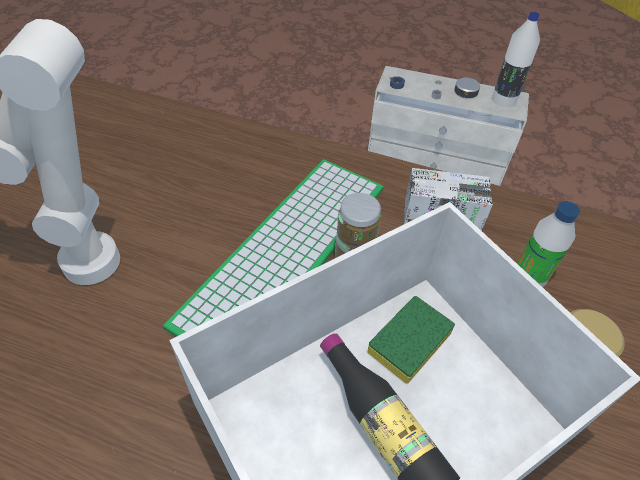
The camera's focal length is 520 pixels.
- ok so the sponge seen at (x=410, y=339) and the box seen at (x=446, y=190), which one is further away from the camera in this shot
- the box
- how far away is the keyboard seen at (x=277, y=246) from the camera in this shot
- 842 mm
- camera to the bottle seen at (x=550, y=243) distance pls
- 745 mm
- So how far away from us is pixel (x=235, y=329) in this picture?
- 604 mm
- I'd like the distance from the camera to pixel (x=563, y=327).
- 604 mm
